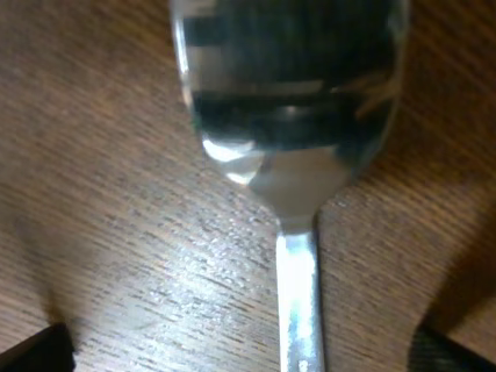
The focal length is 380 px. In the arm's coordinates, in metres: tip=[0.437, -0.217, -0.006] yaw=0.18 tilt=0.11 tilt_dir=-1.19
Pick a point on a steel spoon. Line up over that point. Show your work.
Steel spoon: at (289, 63)
Where the gripper would land: (235, 343)
Gap right in the picture ≈ 0.008 m
Gap up in the picture ≈ 0.070 m
Picture right, in the arm's axes = (cos(yaw), sin(yaw)) = (cos(0.18), sin(0.18)) = (0.984, 0.179)
Picture up, in the arm's axes = (-sin(yaw), cos(yaw)) = (-0.179, 0.984)
Move = gap right * picture right + gap up * picture up = 0.008 * (0.984, 0.179) + 0.070 * (-0.179, 0.984) = (-0.005, 0.070) m
Goal = tip + move = (0.437, -0.217) + (-0.005, 0.070) = (0.432, -0.147) m
Length of the move = sqrt((-0.005)^2 + 0.070^2) = 0.070 m
Lined up before the move (within 0.02 m)? 0.070 >= 0.02, so no
